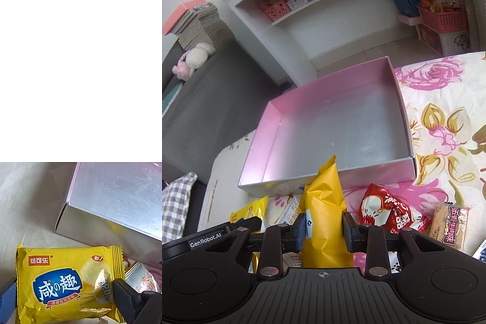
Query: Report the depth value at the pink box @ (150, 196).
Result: 277 millimetres.
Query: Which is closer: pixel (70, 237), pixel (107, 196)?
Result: Pixel (70, 237).
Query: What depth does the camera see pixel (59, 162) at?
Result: 255 millimetres.
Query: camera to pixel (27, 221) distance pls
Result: 205 millimetres.
